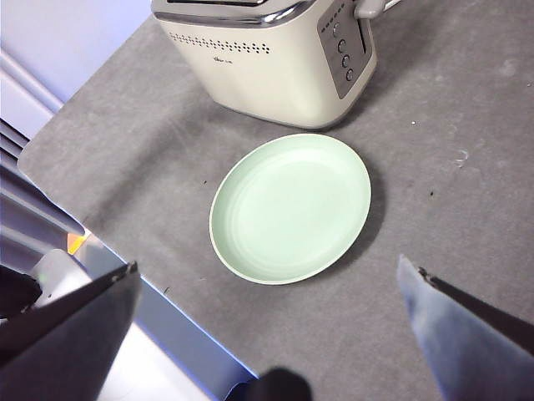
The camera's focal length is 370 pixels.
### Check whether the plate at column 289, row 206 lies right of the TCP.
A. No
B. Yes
B.

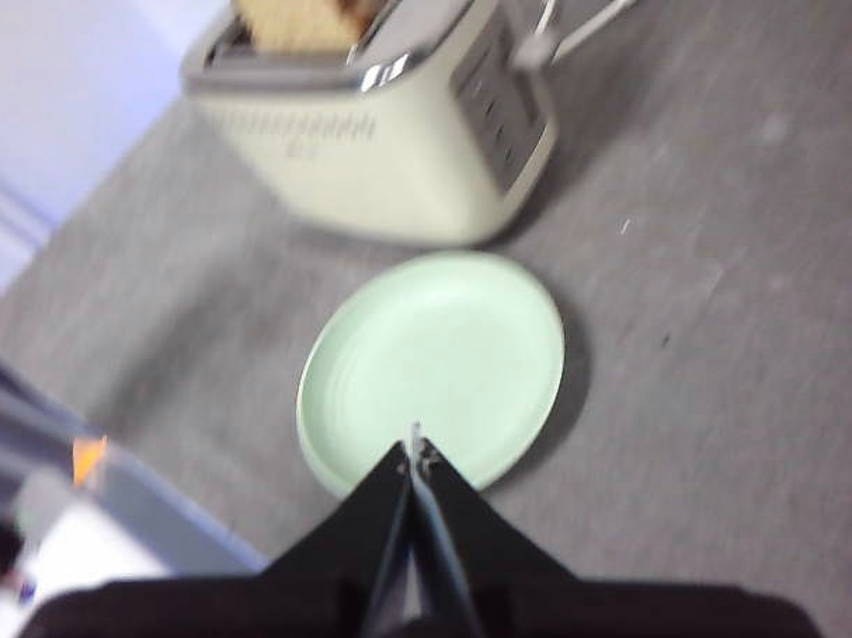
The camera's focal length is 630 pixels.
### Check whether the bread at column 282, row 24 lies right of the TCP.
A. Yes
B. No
B.

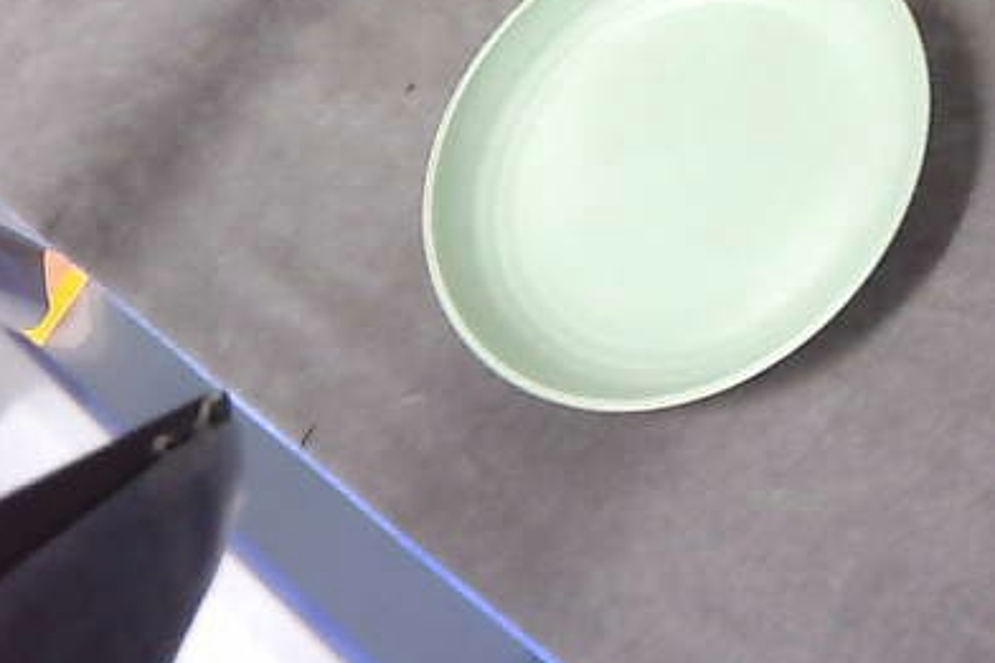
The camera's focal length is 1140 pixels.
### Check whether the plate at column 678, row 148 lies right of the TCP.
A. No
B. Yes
B.

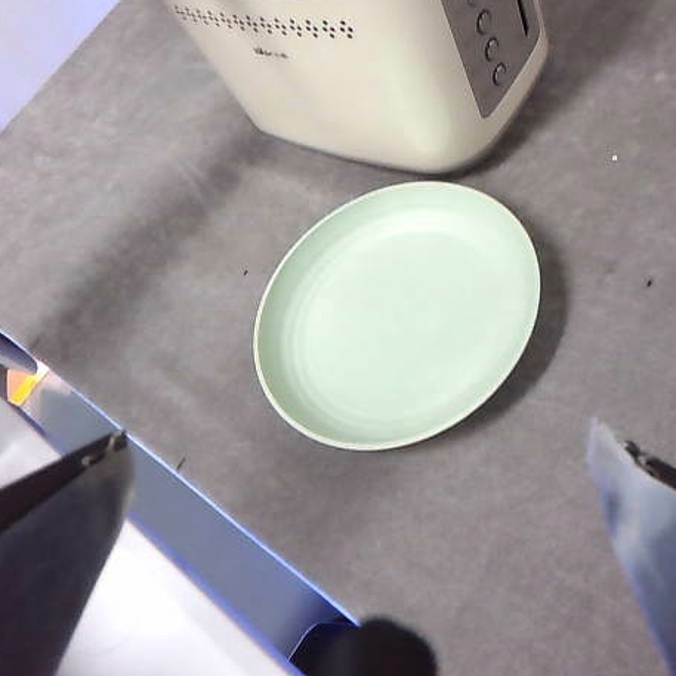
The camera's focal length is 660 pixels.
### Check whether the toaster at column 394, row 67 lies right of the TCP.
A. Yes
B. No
A.

